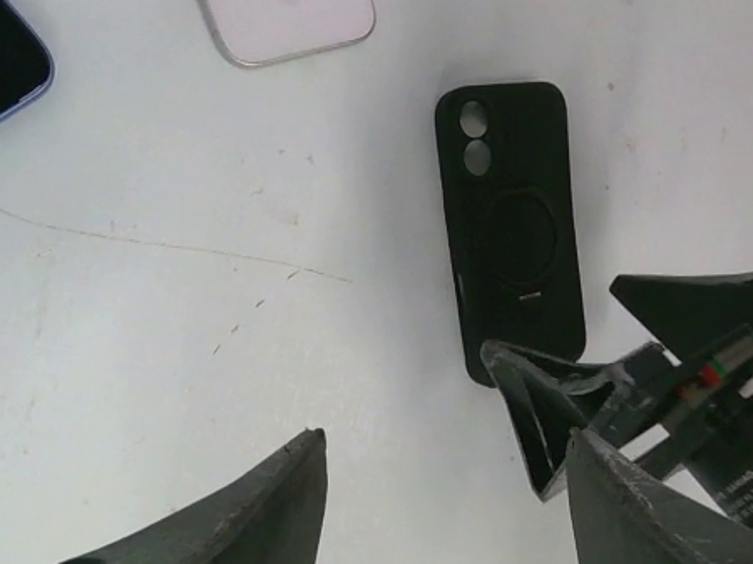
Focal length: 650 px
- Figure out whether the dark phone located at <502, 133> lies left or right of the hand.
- right
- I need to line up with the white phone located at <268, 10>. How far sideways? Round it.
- 7 centimetres to the left
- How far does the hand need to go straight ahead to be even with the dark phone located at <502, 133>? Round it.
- about 21 centimetres
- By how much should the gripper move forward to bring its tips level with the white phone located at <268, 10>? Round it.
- about 19 centimetres
